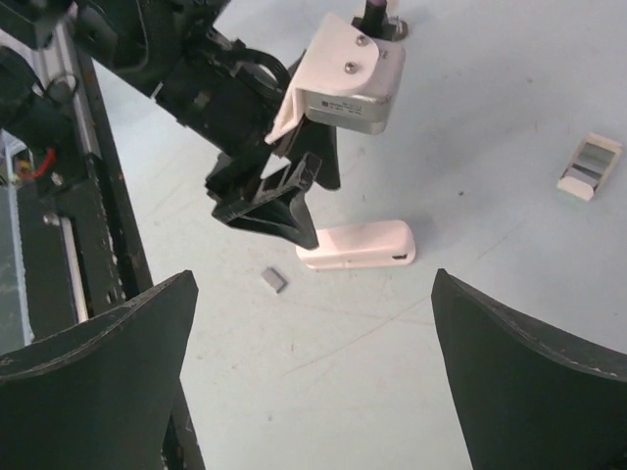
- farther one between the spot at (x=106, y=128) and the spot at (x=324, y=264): the spot at (x=106, y=128)
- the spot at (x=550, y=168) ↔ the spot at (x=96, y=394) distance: 41.9 cm
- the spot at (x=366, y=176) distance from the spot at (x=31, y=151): 45.8 cm
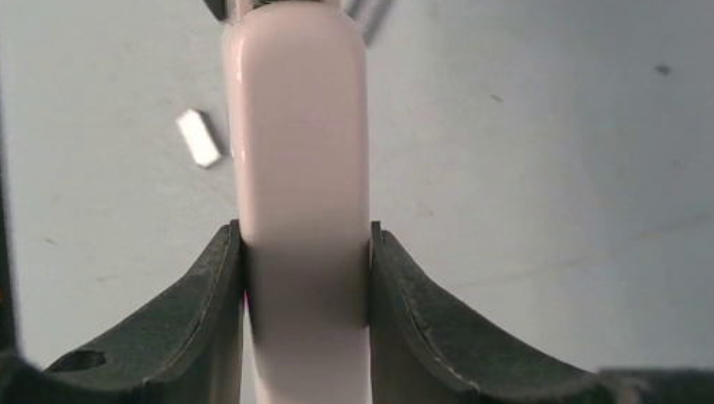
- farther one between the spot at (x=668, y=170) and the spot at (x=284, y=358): the spot at (x=668, y=170)
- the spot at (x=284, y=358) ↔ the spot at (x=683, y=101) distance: 19.4 cm
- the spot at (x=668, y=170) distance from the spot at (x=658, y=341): 6.6 cm
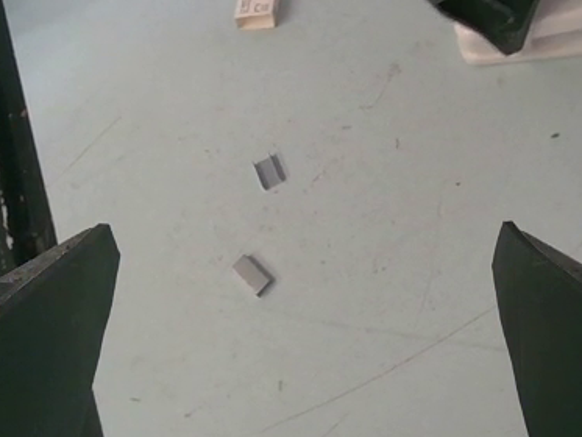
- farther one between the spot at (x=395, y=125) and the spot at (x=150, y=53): the spot at (x=150, y=53)
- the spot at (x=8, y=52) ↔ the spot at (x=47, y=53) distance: 4.9 cm
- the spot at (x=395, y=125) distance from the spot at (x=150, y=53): 21.4 cm
